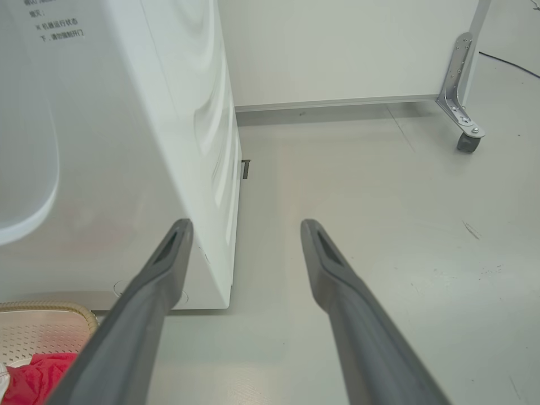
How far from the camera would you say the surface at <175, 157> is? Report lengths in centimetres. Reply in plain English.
The surface at <175, 157> lies at roughly 22.3cm from the camera.
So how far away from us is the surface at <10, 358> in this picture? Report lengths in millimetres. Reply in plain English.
Relative to the camera, the surface at <10, 358> sits at a depth of 360mm.
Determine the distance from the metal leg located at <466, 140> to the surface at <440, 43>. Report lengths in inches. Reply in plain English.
Going straight from the metal leg located at <466, 140> to the surface at <440, 43> covers 9.3in.
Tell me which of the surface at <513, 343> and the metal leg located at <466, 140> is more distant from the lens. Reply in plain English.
In terms of distance to the camera, between the surface at <513, 343> and the metal leg located at <466, 140> the larger belongs to the metal leg located at <466, 140>.
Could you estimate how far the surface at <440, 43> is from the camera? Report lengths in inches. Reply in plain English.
Along the camera's viewing axis, the surface at <440, 43> is 26.9in out.
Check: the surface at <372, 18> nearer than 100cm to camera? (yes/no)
Yes
